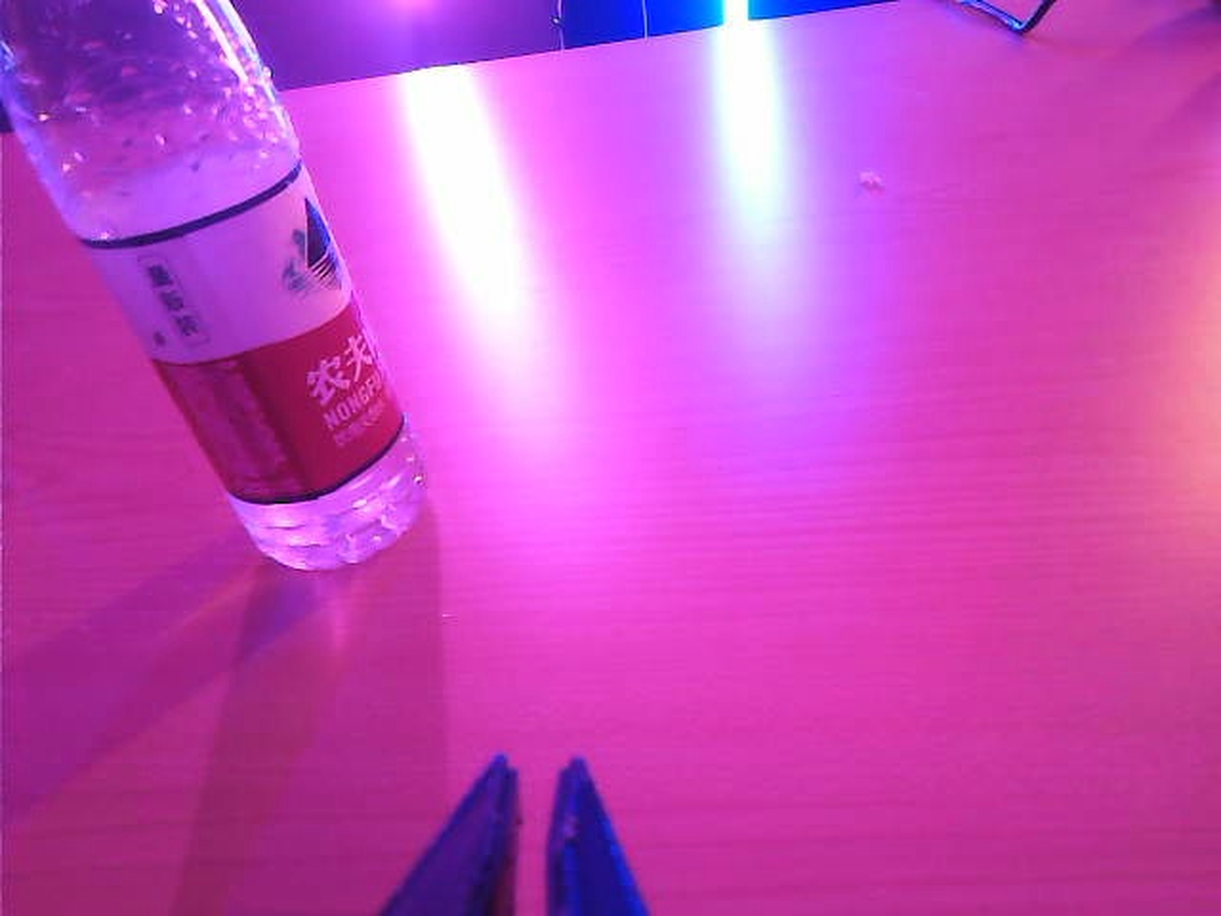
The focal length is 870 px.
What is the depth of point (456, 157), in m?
0.635
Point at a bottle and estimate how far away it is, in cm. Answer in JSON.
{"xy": [145, 113], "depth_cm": 20.2}
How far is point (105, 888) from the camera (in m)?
0.220
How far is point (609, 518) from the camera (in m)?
0.300
